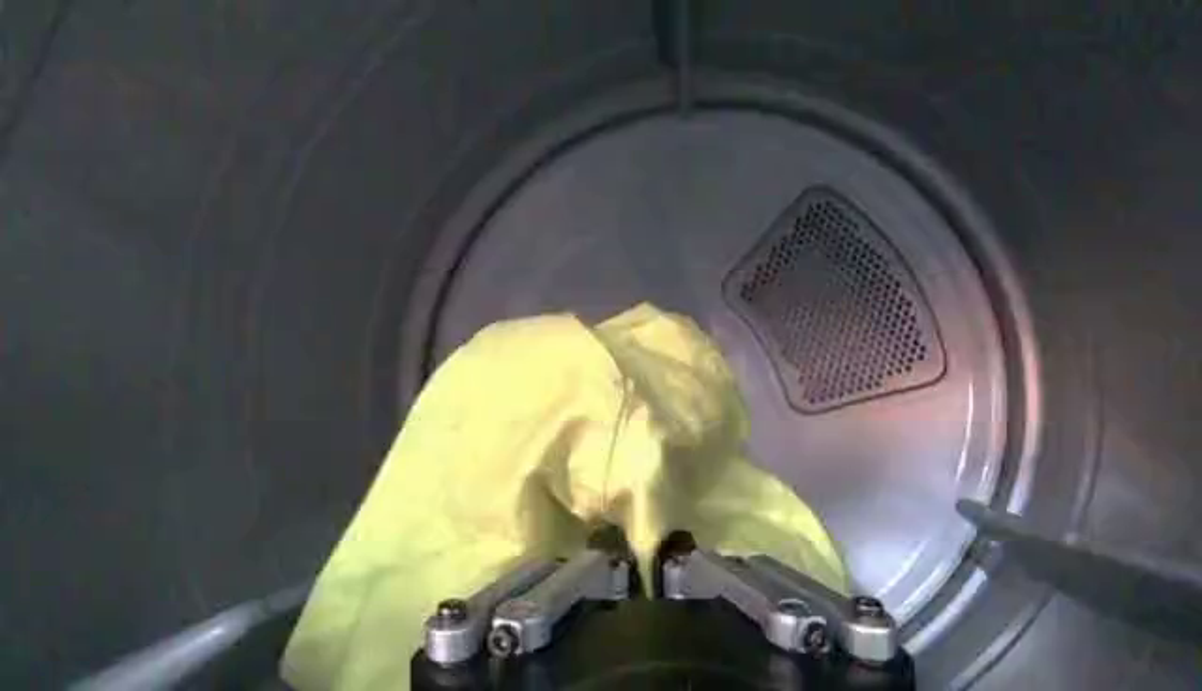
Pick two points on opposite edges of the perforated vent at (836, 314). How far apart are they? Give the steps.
Actual size ≈ 21.6 cm
Edge pixels: (779, 222), (885, 393)
Apparent size = sqrt((885 - 779)^2 + (393 - 222)^2) = 201 px
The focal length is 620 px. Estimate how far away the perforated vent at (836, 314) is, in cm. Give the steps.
Depth = focal length * actual size / apparent size = 620 * 21.6 / 201 = 66.6 cm
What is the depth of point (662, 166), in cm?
70.4
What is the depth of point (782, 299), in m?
0.69
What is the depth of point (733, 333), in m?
0.70
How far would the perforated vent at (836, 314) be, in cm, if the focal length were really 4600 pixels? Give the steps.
Depth = focal length * actual size / apparent size = 4600 * 21.6 / 201 = 494.3 cm
